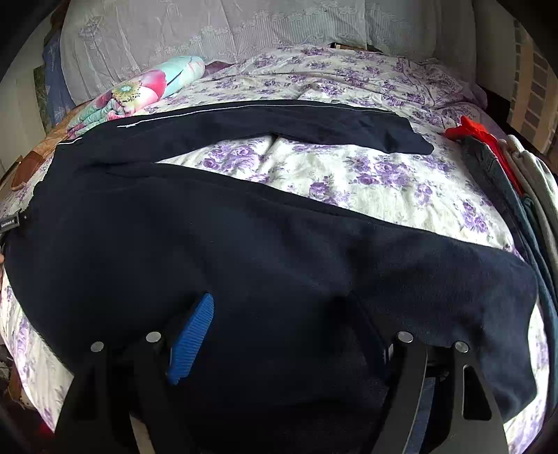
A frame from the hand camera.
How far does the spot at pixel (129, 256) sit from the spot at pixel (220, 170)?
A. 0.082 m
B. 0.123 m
B. 0.123 m

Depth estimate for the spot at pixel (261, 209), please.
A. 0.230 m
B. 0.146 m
B. 0.146 m

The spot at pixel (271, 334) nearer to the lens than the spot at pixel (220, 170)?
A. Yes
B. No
A. Yes

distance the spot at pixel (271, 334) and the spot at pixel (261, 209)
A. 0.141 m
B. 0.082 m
B. 0.082 m

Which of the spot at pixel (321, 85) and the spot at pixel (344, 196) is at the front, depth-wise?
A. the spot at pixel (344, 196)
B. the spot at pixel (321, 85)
A. the spot at pixel (344, 196)

